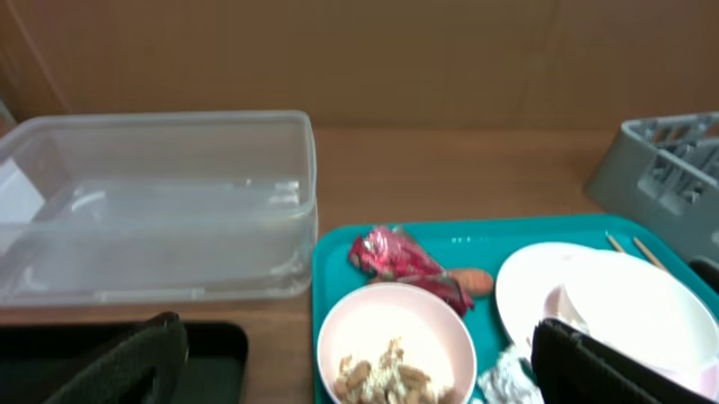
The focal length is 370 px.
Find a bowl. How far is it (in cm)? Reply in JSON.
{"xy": [388, 312], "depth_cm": 32.5}
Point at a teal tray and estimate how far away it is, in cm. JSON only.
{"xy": [465, 245], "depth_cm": 42.7}
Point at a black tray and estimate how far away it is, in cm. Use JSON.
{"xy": [38, 347], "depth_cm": 29.7}
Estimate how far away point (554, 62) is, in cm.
58.8
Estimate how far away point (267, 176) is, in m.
0.493
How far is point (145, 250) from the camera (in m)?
0.321
